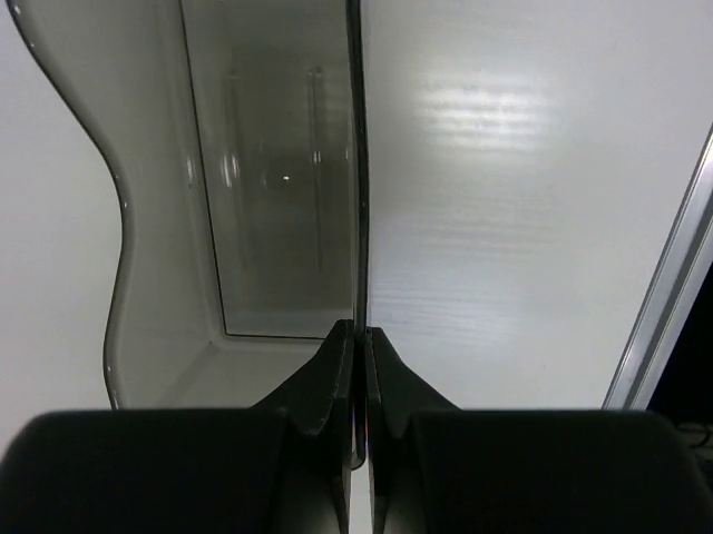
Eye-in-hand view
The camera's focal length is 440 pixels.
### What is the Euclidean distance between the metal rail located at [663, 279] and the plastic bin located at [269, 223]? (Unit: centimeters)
It's about 17.4 cm.

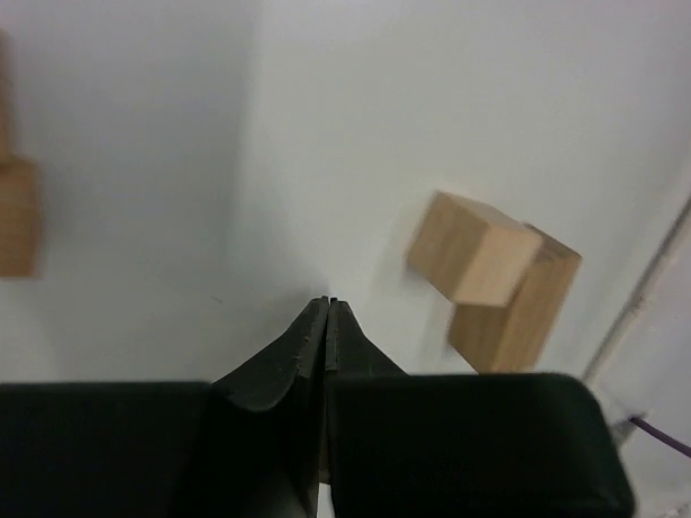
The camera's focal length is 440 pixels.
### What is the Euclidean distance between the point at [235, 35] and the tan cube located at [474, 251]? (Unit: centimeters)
It's about 9.4 cm.

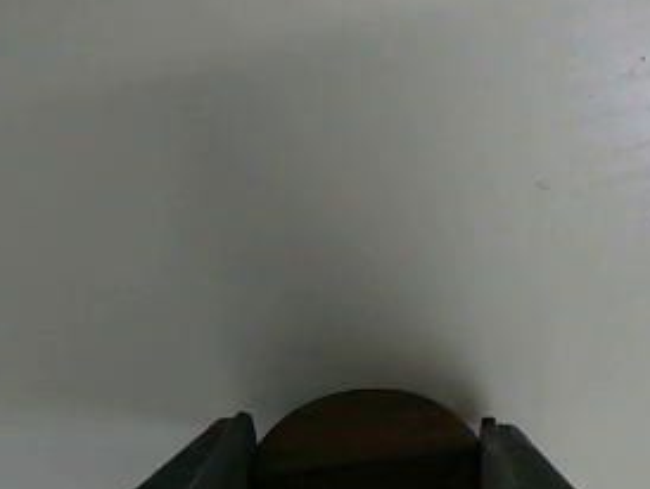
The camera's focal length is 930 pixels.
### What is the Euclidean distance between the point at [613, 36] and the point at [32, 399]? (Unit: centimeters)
It's about 10.6 cm.

